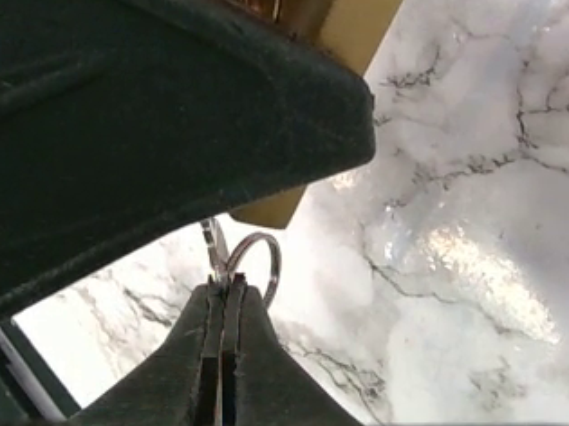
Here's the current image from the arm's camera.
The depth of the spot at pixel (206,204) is 9 cm.
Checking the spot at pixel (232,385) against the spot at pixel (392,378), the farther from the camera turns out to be the spot at pixel (392,378).
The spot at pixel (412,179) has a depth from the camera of 22 cm.
